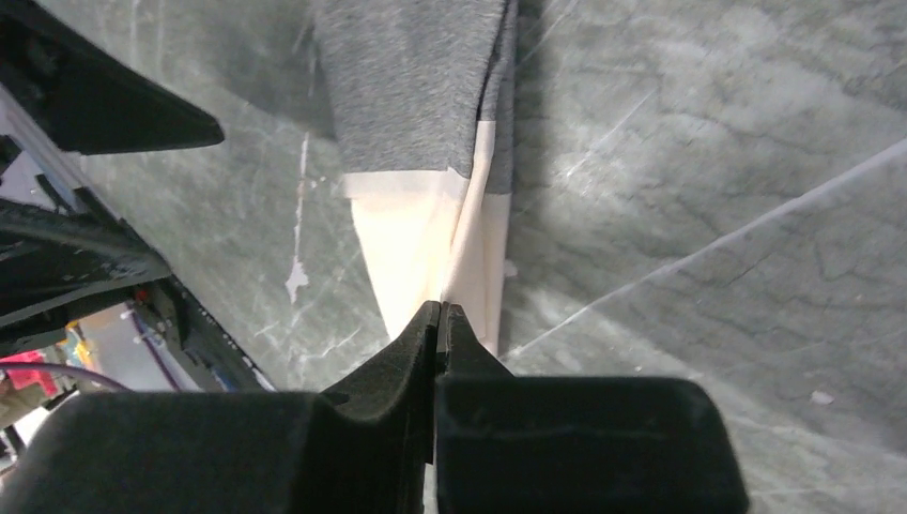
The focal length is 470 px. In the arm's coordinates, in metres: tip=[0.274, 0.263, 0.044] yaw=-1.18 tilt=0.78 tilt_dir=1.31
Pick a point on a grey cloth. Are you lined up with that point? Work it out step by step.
Grey cloth: at (417, 54)
Going straight down, the gripper lands at: (483, 287)
Error right in the image ≈ -0.030 m
Error up in the image ≈ 0.076 m
Image right, in the arm's axes = (cos(yaw), sin(yaw)) = (cos(-1.18), sin(-1.18)) = (0.381, -0.925)
Image up, in the arm's axes = (-sin(yaw), cos(yaw)) = (0.925, 0.381)
Move = error right × image right + error up × image up = -0.030 × (0.381, -0.925) + 0.076 × (0.925, 0.381) = (0.059, 0.057) m
New position = tip + move = (0.274, 0.263) + (0.059, 0.057) = (0.333, 0.320) m
Length of the move = √(0.059² + 0.057²) = 0.082 m
Lined up (within 0.02 m)? 0.082 ≥ 0.02, so no
